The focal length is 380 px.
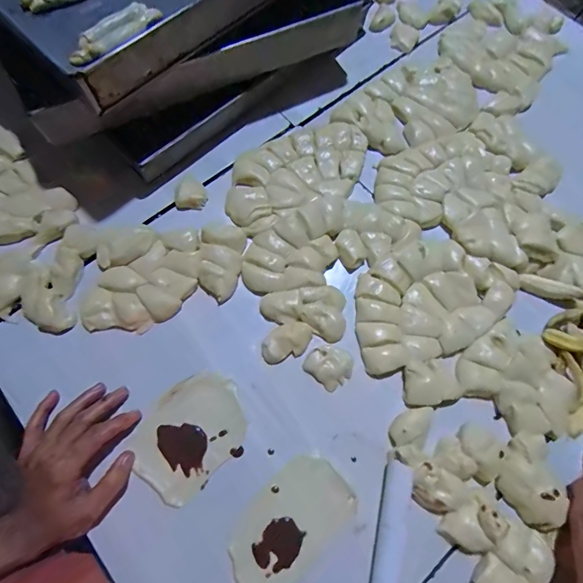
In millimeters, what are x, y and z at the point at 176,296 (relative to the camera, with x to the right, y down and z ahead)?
(-137, 6, 448)

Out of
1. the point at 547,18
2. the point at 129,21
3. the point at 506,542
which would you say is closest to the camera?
the point at 506,542

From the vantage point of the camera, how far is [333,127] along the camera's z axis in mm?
537

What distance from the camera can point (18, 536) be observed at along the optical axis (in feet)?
1.19

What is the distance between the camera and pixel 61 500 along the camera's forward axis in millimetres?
361

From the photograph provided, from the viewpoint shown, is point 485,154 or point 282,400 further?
point 485,154

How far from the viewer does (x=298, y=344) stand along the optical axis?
441 millimetres

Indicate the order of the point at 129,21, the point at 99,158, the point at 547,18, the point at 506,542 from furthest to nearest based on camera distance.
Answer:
1. the point at 547,18
2. the point at 99,158
3. the point at 129,21
4. the point at 506,542

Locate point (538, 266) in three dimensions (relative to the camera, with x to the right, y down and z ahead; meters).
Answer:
(0.303, -0.031, 0.470)

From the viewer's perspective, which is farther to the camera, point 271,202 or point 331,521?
point 271,202

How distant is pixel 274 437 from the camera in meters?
0.42

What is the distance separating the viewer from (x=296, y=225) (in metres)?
0.47

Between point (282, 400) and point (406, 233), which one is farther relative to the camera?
point (406, 233)

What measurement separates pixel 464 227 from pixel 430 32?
36.7 cm

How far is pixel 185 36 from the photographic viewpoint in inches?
15.78

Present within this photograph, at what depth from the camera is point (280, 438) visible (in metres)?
0.42

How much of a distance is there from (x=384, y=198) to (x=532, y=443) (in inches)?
12.87

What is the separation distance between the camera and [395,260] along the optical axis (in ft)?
1.55

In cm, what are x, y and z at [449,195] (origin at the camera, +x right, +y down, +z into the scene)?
(21.0, -12.9, 50.1)

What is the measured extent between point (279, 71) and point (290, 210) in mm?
201

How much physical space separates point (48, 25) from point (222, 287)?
0.40 metres

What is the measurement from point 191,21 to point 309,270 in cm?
30.4

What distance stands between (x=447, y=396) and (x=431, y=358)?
0.04m
